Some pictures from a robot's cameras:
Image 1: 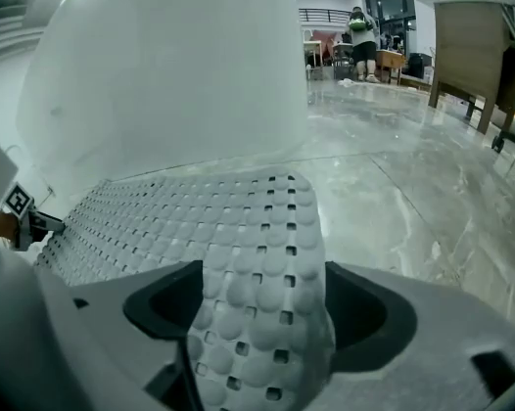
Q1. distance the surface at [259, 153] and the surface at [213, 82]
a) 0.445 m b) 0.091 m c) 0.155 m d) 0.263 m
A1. c) 0.155 m

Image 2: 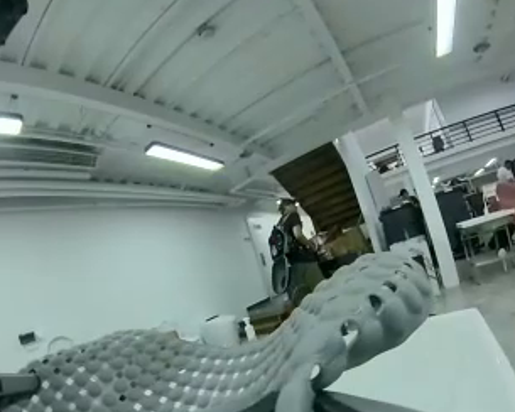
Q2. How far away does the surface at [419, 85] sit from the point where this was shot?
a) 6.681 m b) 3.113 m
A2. b) 3.113 m

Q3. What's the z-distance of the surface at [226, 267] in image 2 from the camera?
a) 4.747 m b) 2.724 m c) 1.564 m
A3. a) 4.747 m

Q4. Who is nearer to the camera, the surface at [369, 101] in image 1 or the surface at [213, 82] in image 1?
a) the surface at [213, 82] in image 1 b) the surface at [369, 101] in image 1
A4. a) the surface at [213, 82] in image 1

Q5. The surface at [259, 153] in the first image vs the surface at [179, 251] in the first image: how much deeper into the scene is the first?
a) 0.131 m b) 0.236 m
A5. a) 0.131 m

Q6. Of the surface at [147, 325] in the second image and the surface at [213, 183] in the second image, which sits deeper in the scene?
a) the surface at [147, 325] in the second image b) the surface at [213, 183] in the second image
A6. b) the surface at [213, 183] in the second image

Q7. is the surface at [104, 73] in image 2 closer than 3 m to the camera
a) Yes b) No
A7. a) Yes

